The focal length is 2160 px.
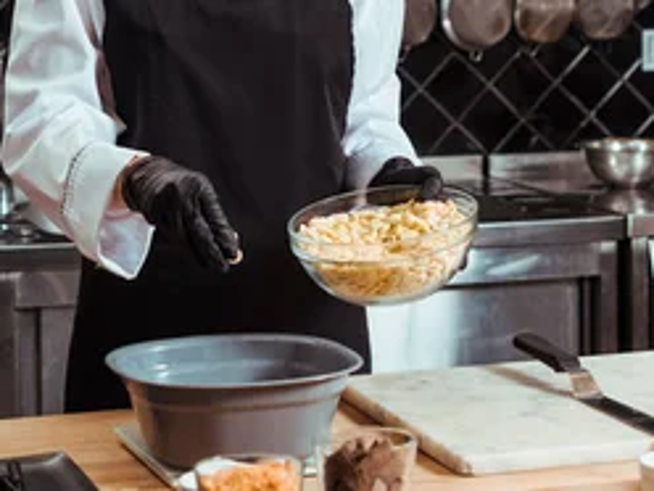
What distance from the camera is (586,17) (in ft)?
15.5

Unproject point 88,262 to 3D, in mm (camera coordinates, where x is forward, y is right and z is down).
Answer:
(2840, -312, 22)

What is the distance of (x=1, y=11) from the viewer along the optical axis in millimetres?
4416

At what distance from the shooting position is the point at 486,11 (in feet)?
15.3

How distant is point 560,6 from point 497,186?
1.35ft

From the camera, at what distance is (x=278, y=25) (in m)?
2.86

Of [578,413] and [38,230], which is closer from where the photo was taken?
[578,413]

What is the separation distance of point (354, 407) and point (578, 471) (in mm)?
405

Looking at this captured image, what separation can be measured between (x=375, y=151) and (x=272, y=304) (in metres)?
0.26

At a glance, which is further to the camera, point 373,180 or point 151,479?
point 373,180

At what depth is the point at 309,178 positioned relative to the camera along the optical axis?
290cm

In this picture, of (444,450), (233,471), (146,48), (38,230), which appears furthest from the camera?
(38,230)

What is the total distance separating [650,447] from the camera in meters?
2.25

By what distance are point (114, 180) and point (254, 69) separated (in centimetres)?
46

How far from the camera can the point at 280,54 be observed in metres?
2.86

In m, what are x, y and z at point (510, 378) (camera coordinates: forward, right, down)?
(2.59, 0.22, 0.16)

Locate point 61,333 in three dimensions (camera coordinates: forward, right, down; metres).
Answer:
(3.87, -0.47, 0.16)

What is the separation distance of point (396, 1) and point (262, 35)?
0.83ft

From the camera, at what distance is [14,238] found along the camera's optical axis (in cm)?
392

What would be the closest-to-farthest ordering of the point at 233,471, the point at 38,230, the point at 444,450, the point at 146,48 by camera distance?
the point at 233,471, the point at 444,450, the point at 146,48, the point at 38,230

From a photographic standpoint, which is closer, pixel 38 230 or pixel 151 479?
pixel 151 479

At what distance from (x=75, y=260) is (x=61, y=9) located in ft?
4.04

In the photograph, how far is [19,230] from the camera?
13.2ft
